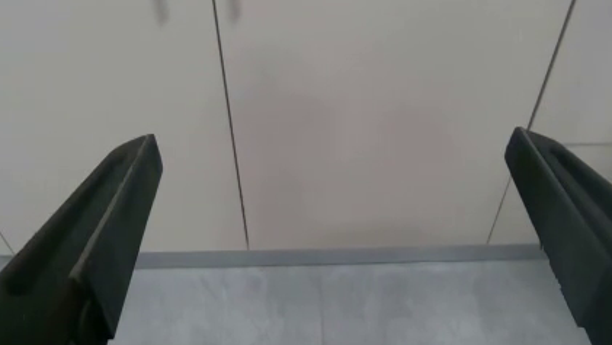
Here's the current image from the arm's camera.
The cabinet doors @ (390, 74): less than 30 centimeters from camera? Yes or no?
No
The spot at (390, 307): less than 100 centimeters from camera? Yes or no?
Yes
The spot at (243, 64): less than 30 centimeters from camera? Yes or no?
No
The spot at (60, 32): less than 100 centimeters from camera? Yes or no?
Yes
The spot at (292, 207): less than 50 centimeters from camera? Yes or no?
No
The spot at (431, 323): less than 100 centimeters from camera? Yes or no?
Yes
